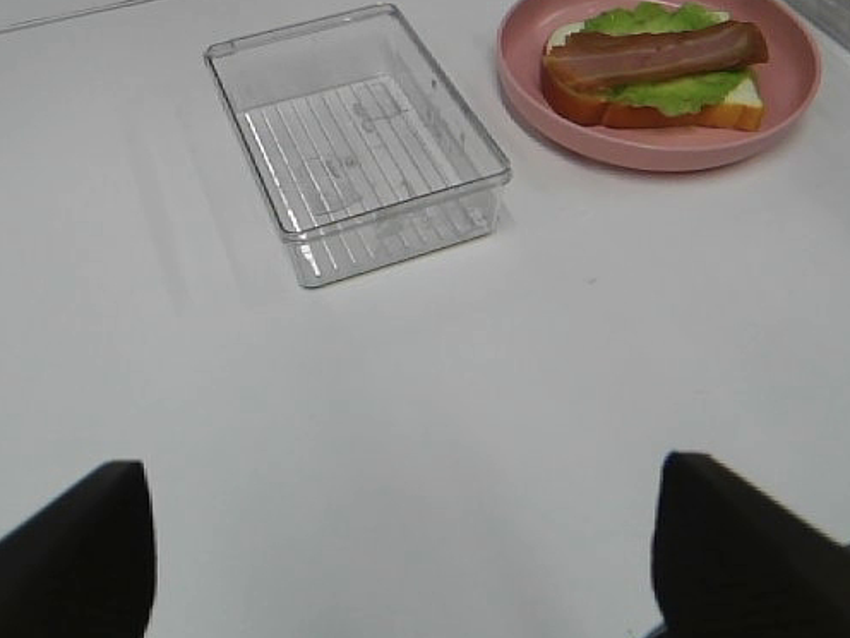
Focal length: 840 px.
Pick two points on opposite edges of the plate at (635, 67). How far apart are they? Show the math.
Actual size ≈ 20.4 cm
Edges: (497, 67), (820, 67)
Apparent size = 820 - 497 = 323 px
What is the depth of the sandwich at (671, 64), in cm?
54.3
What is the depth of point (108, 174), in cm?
54.4
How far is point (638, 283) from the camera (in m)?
0.472
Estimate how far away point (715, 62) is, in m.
0.544
